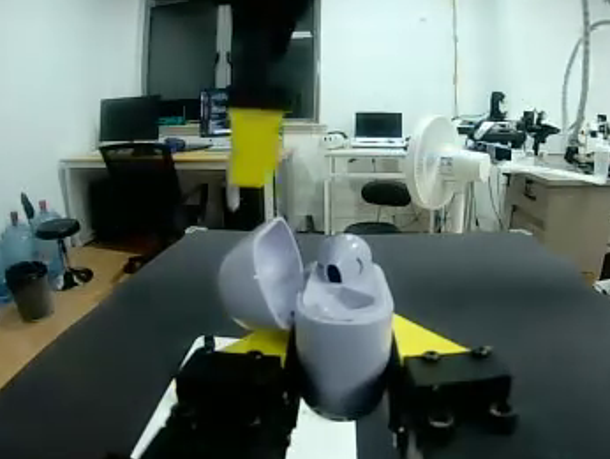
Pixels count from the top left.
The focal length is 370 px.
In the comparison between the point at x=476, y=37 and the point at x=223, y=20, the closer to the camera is the point at x=476, y=37.
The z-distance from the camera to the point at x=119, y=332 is 0.38m.
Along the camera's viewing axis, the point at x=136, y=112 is 2.56m out.
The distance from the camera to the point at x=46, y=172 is 2.20m.
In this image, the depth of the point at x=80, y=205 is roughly 2.60m.
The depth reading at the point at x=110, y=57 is 2.67m.
